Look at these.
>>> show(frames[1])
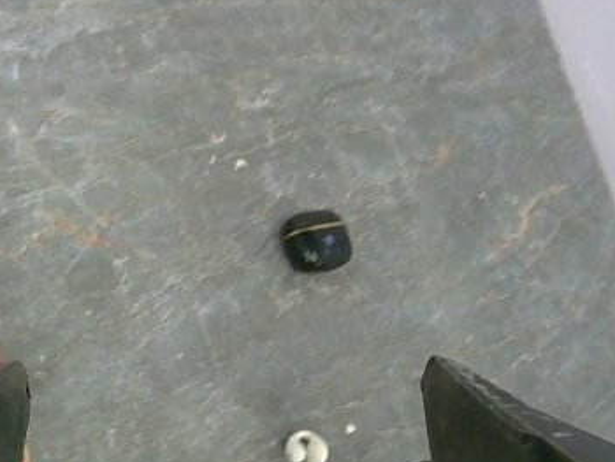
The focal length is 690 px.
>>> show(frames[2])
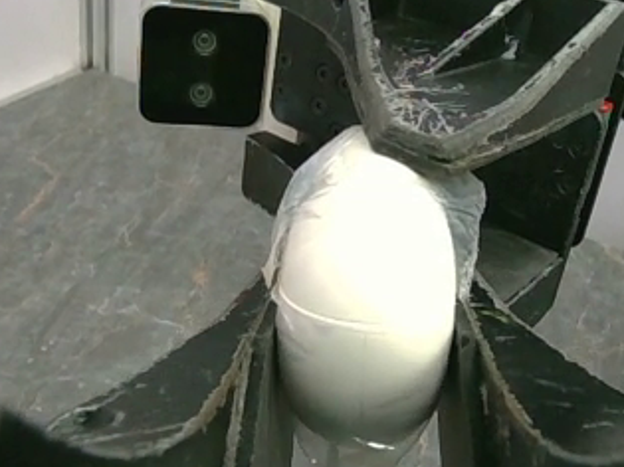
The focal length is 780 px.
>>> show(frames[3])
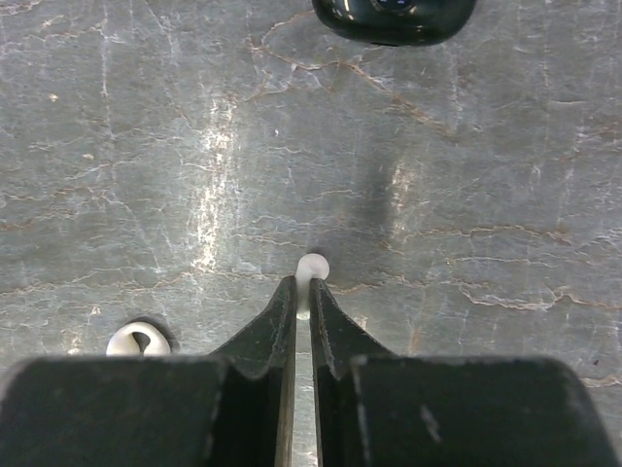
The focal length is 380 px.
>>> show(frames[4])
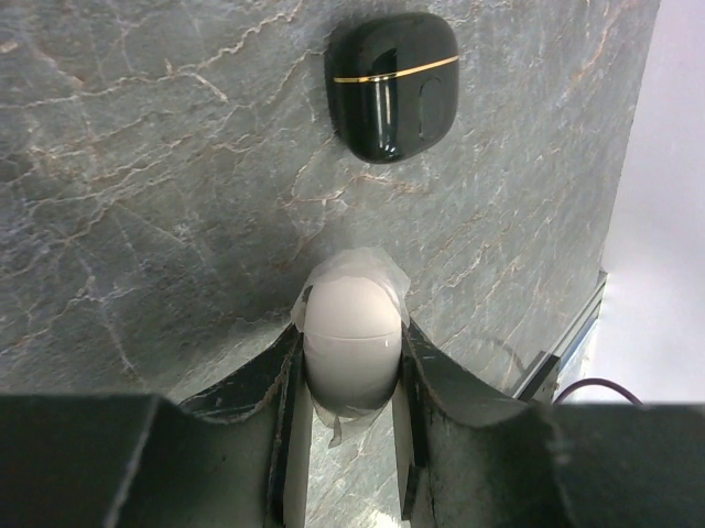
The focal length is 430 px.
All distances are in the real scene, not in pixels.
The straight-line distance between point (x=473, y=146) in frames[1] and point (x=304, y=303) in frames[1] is two hundred eighty-five millimetres.
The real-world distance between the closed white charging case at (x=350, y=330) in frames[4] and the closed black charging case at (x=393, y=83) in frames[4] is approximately seventy-three millimetres.
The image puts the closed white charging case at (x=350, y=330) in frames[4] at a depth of one hundred twelve millimetres.
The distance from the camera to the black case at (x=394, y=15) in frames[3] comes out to one hundred eighteen millimetres.
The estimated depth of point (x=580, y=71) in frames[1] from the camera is eight hundred eighty-one millimetres.
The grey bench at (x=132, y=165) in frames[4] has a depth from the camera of ninety-nine millimetres.
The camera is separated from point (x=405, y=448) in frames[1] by four hundred ninety-six millimetres.
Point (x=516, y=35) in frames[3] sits one hundred thirty-two millimetres from the camera.
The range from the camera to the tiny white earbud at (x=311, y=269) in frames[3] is one hundred fifty-eight millimetres.
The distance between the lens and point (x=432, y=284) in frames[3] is one hundred sixty millimetres.
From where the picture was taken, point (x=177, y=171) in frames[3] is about one hundred fifty-eight millimetres away.
